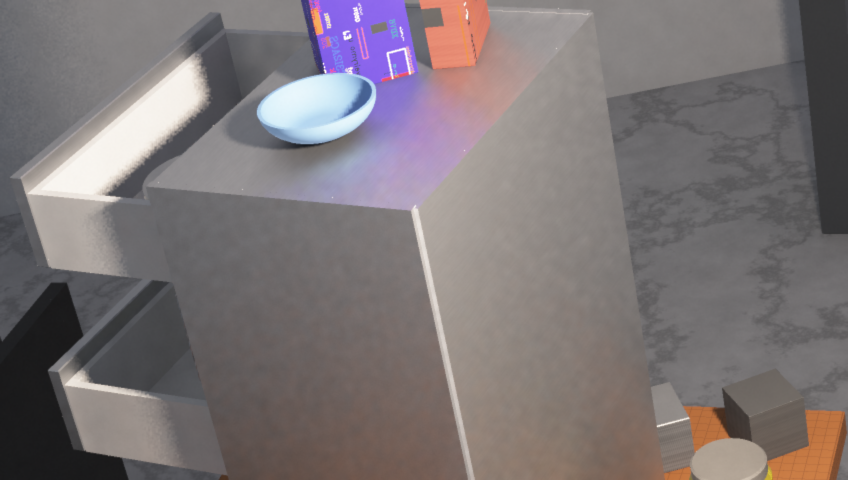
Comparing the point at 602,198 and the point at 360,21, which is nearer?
the point at 360,21

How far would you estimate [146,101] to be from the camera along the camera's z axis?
1.817 meters

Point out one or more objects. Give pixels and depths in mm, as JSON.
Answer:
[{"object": "cube", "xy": [767, 413], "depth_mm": 1959}]

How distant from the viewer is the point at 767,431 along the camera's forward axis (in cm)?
196.9

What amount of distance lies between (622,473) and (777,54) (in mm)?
2619

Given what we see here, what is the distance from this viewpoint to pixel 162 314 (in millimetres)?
1913

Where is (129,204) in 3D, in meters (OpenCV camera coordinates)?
(-0.237, -0.029, 1.648)

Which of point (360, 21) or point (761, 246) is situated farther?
point (761, 246)

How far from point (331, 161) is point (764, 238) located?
229.9 centimetres

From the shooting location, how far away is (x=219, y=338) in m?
1.662

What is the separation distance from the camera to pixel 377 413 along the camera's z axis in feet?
5.326

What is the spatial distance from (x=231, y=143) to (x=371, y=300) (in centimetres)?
19.0

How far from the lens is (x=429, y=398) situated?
1.588 metres

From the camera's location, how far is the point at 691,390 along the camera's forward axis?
3.404 m

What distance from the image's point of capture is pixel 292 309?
5.268ft

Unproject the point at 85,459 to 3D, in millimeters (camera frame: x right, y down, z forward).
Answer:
(-382, 247, 2312)

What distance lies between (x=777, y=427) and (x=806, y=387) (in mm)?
1412
